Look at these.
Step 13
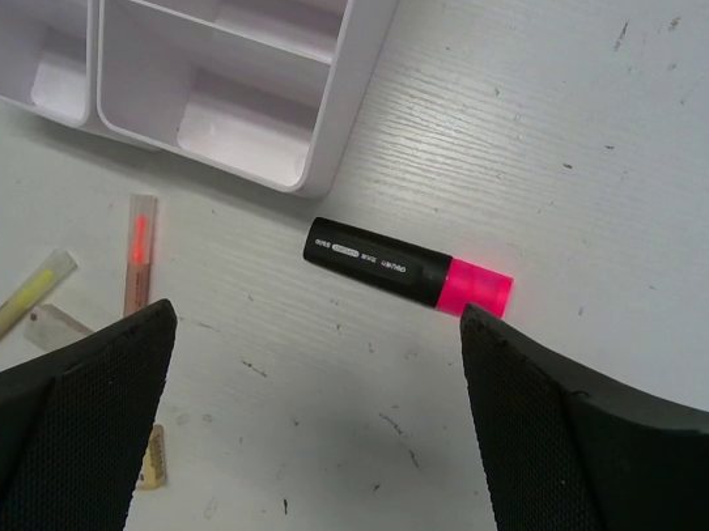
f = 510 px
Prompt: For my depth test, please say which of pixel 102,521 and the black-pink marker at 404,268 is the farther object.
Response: the black-pink marker at 404,268

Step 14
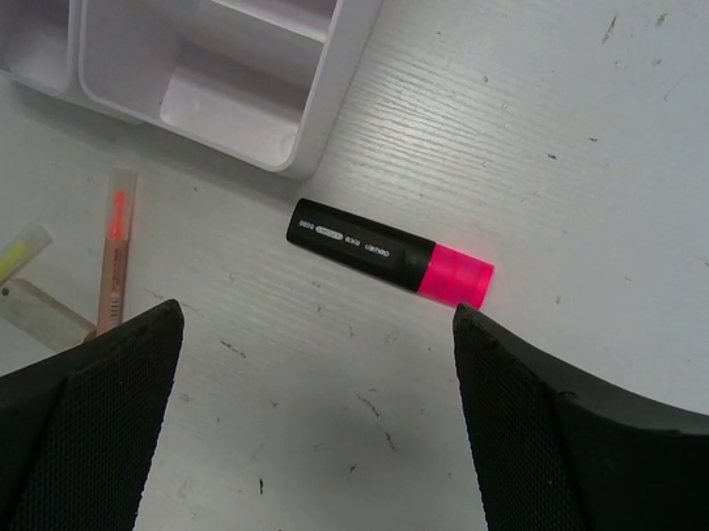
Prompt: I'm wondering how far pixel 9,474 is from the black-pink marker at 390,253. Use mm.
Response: 200 millimeters

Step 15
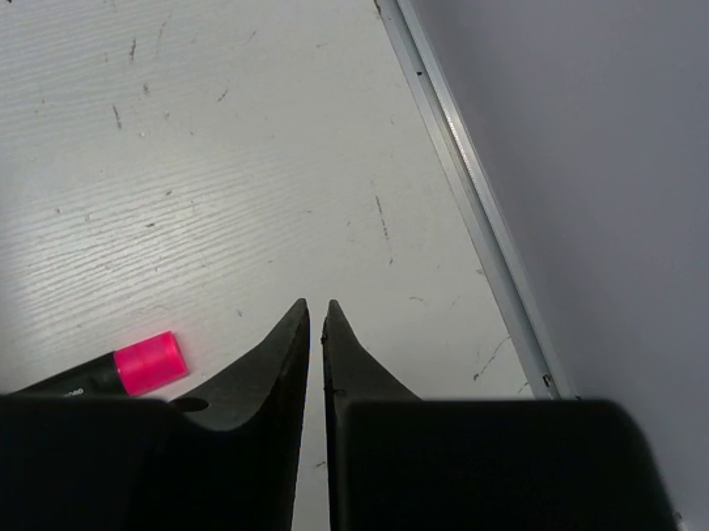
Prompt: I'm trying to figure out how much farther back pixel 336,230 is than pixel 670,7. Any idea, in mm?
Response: 91 millimeters

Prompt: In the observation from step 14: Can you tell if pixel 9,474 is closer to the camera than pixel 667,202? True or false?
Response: true

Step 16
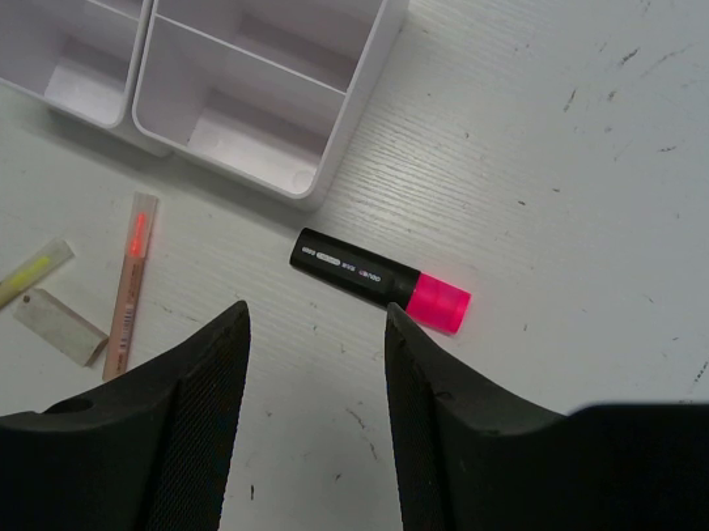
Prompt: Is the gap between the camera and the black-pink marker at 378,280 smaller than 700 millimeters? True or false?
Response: true

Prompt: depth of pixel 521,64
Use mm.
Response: 309 millimeters

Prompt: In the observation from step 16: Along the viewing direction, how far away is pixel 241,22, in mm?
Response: 305 millimeters

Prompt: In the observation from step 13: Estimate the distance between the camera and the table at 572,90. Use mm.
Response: 257 millimeters

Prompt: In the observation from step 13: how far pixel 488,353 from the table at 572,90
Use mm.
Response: 189 millimeters

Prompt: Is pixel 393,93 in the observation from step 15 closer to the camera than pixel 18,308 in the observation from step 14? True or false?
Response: false

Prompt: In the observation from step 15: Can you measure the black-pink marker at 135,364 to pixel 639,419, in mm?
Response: 325 millimeters

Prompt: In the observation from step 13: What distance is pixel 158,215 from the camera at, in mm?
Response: 283 millimeters

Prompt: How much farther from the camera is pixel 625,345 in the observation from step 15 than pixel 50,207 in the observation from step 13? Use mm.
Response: 48 millimeters

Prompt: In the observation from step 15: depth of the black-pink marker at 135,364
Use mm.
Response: 272 millimeters

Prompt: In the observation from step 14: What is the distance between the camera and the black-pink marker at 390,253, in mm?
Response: 256 millimeters

